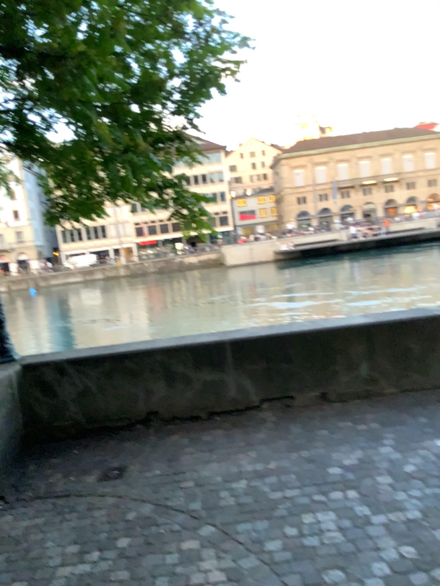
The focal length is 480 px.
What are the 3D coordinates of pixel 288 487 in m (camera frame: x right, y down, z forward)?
(0.44, 1.27, 3.05)

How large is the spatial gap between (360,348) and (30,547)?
2990mm

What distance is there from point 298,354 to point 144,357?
1.40 meters

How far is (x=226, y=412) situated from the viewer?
4488mm

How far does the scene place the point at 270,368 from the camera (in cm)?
441

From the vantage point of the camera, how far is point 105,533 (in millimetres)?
2842

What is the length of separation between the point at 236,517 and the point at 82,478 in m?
1.44

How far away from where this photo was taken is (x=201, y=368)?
4.44 meters

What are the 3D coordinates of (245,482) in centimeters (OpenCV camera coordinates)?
(17, 130, 319)

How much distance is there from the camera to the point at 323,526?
8.46 feet

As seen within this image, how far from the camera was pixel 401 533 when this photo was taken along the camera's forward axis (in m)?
2.43

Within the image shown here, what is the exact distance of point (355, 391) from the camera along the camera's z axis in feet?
14.5

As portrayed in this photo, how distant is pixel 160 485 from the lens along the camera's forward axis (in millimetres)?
3350

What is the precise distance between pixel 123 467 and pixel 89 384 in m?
0.99

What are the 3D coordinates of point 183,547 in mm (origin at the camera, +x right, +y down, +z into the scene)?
(-191, 1394, 2588)

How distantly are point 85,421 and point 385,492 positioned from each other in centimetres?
282

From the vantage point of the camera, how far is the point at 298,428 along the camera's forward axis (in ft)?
13.2
